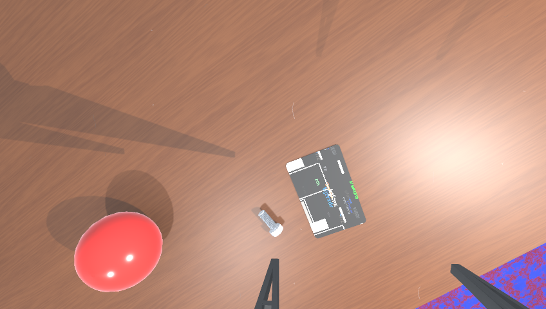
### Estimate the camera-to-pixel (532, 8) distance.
19.5 cm

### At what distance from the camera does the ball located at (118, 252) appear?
19.3 cm

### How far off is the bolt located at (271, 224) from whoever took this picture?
23.6 cm

